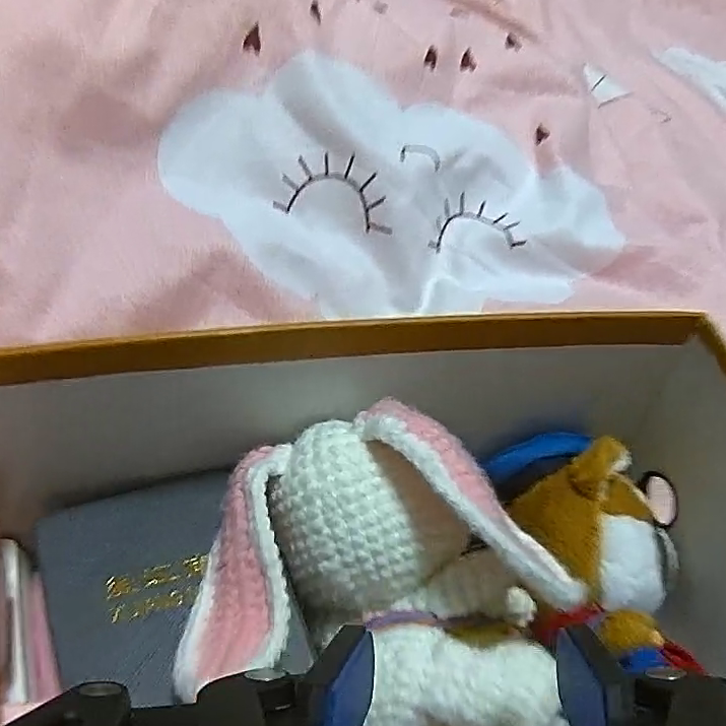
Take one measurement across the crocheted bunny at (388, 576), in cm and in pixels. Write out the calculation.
Real size ≈ 9.1 cm
Edges: (219, 529), (530, 617)
Size in the image = √((530 - 219)² + (617 - 529)²) = 323 px
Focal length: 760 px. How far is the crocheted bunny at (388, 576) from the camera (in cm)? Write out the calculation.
Depth = focal length · real size / size in the image = 760 · 9.1 / 323 = 21.4 cm
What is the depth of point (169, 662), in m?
0.187
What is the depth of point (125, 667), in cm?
18.3
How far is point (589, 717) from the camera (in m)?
0.113
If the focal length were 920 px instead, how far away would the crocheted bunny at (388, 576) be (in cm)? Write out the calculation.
Depth = focal length · real size / size in the image = 920 · 9.1 / 323 = 25.9 cm
